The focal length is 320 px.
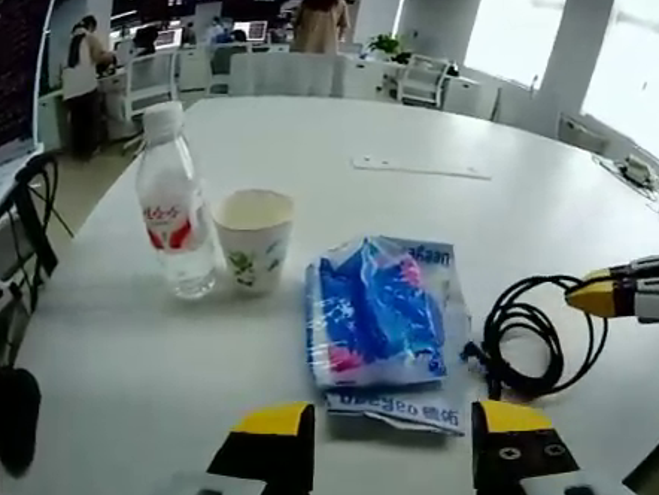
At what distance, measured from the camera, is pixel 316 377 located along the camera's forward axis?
0.21 m

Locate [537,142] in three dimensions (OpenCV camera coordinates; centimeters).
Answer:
(79.8, -44.0, 100.0)

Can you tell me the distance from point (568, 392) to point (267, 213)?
13.18 inches

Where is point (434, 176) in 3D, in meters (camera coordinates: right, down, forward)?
(0.190, -0.134, 0.551)

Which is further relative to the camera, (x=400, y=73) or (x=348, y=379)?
(x=400, y=73)

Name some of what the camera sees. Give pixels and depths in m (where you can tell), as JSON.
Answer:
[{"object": "clear water bottle", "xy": [172, 209]}, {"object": "coiled black cable", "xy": [531, 342]}, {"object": "blue snack packet", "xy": [380, 324], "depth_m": 0.222}, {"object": "paper cup", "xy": [252, 236], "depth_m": 0.248}, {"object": "white table", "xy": [400, 134], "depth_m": 0.734}, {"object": "thin white strip", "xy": [424, 167], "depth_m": 0.577}]

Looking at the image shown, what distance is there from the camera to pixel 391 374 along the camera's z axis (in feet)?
0.67

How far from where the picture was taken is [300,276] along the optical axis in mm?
319

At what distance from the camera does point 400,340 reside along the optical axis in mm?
207

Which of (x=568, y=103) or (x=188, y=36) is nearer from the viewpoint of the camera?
(x=568, y=103)

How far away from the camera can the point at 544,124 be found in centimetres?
142.6

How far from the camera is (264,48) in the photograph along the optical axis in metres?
2.69

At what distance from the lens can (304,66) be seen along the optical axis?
1.02 meters

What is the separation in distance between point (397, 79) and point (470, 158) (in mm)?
2960

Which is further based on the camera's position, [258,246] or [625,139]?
[625,139]

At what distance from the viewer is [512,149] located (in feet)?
2.66

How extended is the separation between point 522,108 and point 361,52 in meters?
2.36

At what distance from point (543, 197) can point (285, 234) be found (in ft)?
1.89
